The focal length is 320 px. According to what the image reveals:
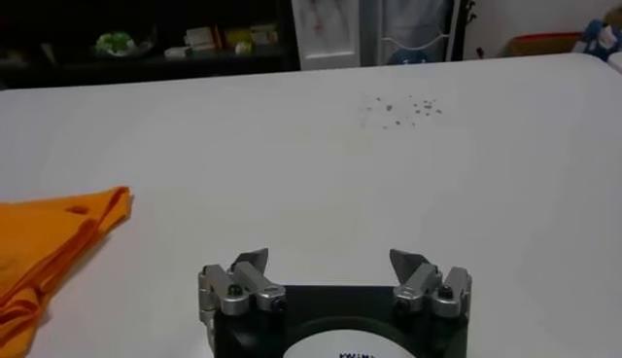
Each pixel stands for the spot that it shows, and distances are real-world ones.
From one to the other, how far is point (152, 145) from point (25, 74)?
215.8 cm

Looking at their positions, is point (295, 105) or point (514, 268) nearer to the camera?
point (514, 268)

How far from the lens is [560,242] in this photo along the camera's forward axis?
27.9 centimetres

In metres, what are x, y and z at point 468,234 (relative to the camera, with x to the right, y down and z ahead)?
(0.142, 0.048, 0.295)

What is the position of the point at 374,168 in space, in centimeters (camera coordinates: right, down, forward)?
(7.1, -1.6, 37.9)

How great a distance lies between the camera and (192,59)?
5.674ft

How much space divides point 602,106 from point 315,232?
0.417 meters

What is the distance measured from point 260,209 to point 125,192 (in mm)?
175

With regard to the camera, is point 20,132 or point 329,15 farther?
point 329,15

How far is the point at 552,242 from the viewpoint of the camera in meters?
0.279

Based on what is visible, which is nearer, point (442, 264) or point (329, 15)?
point (442, 264)

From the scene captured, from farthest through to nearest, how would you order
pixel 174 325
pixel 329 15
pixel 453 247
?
pixel 329 15, pixel 453 247, pixel 174 325

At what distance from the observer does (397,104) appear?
483 mm

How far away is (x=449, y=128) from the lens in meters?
0.421

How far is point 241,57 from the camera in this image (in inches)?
65.42

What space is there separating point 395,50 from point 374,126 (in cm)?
144.5

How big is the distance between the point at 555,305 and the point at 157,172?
1.447ft

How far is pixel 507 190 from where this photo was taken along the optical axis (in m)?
0.331

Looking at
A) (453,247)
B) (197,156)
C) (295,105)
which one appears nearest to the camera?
(453,247)

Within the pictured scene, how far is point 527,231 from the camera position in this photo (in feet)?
0.954

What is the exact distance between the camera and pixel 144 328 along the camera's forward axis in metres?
0.263

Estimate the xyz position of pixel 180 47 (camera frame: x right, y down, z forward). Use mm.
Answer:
(-805, -810, 1918)

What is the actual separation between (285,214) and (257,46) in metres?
1.624
